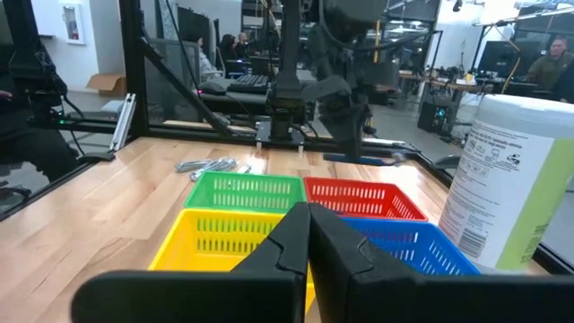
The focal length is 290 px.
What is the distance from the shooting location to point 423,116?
4.331 metres

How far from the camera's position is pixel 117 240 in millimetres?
361

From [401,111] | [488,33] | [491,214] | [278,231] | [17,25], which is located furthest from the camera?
[401,111]

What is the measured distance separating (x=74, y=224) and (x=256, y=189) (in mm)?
248

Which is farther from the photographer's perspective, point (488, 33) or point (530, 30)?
point (488, 33)

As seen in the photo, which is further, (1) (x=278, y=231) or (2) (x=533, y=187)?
(2) (x=533, y=187)

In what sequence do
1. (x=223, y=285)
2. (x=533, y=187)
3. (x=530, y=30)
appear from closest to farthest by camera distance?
(x=223, y=285)
(x=533, y=187)
(x=530, y=30)

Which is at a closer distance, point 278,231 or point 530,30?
point 278,231

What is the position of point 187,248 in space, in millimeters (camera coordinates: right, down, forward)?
(-111, 96, 331)

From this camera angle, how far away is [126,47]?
0.669 meters

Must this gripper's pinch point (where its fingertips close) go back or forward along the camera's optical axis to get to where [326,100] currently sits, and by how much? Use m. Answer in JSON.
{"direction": "forward", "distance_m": 0.277}

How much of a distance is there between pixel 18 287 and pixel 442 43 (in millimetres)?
5172

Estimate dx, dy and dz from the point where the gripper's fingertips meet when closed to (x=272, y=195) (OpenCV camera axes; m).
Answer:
(-0.030, 0.030, 0.343)

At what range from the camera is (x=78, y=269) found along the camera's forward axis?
31.1cm

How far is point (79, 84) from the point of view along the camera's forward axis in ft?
14.435

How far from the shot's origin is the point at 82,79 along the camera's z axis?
14.415 feet

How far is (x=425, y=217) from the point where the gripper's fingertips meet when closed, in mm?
312

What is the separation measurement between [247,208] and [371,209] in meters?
0.200

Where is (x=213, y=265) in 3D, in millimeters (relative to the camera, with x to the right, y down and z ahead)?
(-81, 117, 333)

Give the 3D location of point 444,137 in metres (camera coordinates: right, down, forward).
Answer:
(2.298, -0.374, 4.156)

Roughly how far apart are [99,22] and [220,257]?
5.244 meters

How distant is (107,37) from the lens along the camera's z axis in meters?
4.368

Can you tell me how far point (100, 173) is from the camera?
531mm

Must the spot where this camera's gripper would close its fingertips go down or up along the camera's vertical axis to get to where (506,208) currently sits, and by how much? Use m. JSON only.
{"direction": "down", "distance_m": 0.033}

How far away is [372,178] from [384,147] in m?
0.214

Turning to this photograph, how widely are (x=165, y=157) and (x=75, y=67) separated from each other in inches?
193.17

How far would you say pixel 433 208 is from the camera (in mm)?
527
